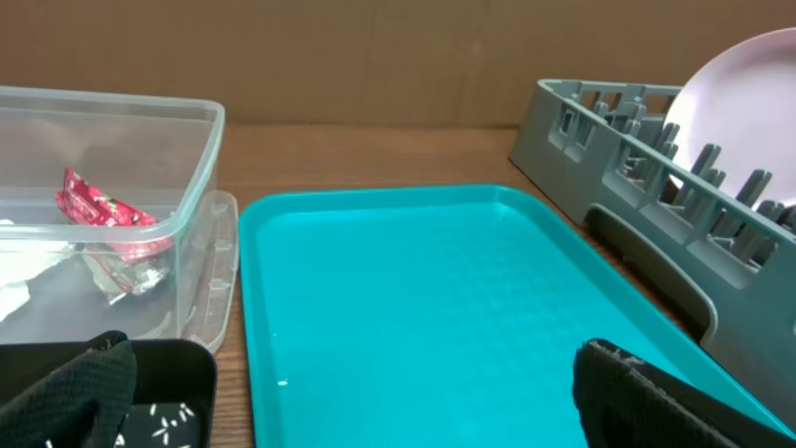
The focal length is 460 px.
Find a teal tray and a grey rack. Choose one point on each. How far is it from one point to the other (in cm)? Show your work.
Teal tray: pixel (429, 294), depth ≈ 35.4 cm
Grey rack: pixel (718, 251), depth ≈ 34.2 cm
Offset in the image plane ≈ 21.8 cm
Depth offset = 35.4 − 34.2 = 1.2 cm
Distance = √(offset in the image plane² + depth offset²) = √(21.8² + 1.2²) = 21.8 cm
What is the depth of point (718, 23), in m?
0.66
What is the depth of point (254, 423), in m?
0.24
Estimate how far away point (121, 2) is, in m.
0.51
